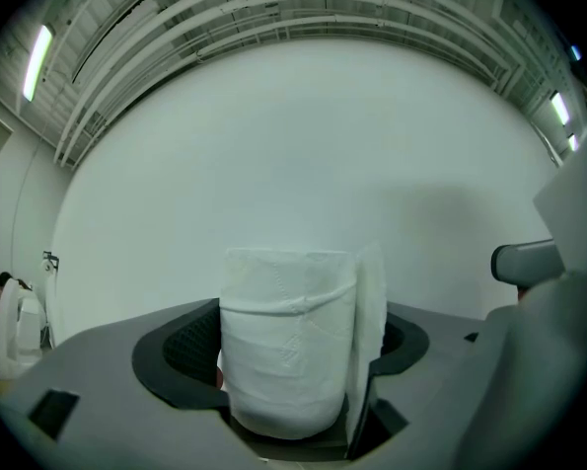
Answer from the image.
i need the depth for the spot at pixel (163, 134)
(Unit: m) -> 0.313 m
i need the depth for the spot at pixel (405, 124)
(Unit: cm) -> 20.5 cm
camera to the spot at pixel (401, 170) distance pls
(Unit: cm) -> 18.7 cm
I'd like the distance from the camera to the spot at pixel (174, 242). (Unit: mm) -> 202 mm
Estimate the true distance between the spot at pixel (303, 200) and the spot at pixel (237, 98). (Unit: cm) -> 37.4 cm
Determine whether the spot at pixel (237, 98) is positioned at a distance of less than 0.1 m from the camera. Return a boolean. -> false
